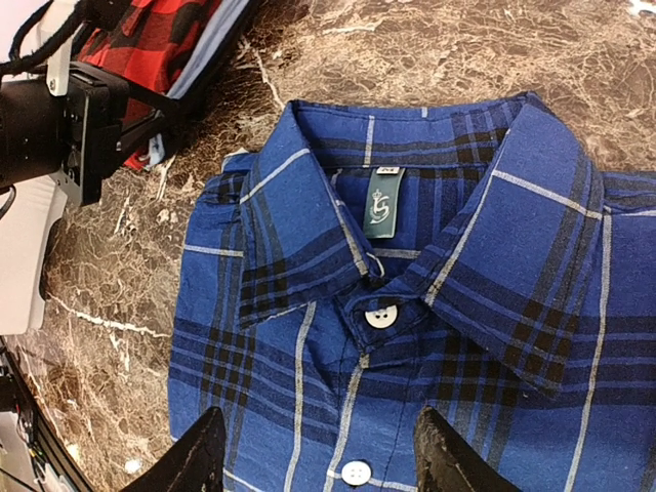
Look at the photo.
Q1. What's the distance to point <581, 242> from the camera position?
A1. around 109 mm

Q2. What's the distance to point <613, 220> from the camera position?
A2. around 107 mm

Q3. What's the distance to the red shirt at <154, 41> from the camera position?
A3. around 226 mm

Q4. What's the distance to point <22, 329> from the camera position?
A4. around 347 mm

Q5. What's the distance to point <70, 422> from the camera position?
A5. around 315 mm

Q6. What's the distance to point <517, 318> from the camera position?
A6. around 112 mm

